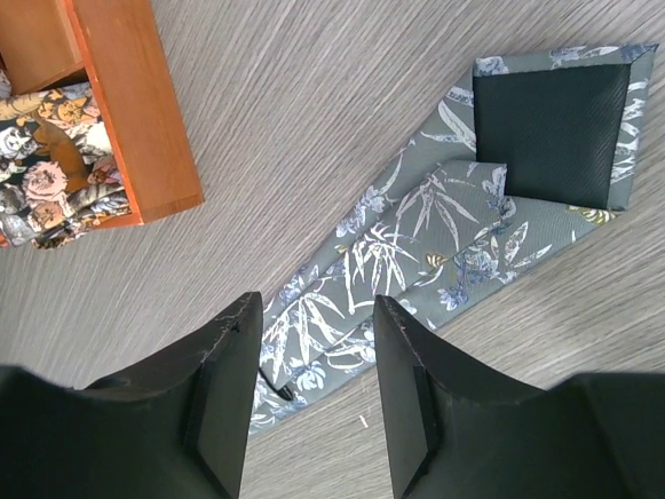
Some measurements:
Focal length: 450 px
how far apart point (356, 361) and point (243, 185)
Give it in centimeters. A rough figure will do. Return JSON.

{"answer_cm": 12}

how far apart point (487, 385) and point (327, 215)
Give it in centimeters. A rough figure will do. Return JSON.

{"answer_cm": 17}

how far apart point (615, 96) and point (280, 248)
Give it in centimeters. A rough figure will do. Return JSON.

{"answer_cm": 17}

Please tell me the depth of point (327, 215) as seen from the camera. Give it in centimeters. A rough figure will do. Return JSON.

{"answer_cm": 24}

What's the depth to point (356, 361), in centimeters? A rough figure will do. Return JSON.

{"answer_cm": 25}

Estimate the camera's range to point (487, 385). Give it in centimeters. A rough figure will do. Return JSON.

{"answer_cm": 7}

